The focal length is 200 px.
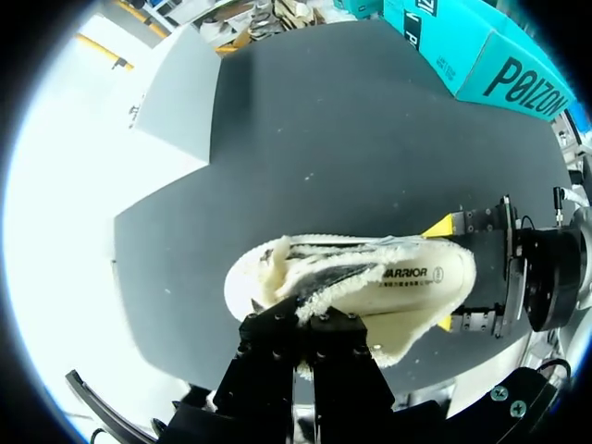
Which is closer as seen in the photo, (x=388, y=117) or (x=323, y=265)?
(x=323, y=265)

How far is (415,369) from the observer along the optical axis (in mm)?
174

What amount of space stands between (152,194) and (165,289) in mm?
180

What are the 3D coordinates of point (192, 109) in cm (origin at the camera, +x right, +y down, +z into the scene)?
(-15.9, -17.3, 21.7)

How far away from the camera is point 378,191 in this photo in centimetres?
20.4

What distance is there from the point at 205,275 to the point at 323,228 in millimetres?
177

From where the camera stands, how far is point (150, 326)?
0.938 feet

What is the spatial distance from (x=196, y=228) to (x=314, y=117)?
22.6 centimetres

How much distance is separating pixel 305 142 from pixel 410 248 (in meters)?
0.17

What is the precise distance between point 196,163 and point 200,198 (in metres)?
0.05

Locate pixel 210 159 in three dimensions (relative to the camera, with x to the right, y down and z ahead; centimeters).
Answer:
(-13.7, -10.2, 26.1)

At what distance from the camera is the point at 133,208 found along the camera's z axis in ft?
1.01

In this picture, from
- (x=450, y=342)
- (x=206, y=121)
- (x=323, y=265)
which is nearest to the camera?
(x=323, y=265)

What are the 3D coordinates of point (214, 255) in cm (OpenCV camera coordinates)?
(-11.9, 3.9, 24.7)

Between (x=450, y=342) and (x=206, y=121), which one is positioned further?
(x=206, y=121)

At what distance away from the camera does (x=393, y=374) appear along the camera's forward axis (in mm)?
180

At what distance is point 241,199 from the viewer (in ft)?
0.80

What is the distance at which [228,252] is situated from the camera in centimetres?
24.2

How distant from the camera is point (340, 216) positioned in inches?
8.36

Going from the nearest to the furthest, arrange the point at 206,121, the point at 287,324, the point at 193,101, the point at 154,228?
the point at 287,324
the point at 193,101
the point at 206,121
the point at 154,228

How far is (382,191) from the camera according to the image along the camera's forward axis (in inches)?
8.00

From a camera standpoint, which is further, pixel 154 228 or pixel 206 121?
pixel 154 228

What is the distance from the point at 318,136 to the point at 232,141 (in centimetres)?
12.5
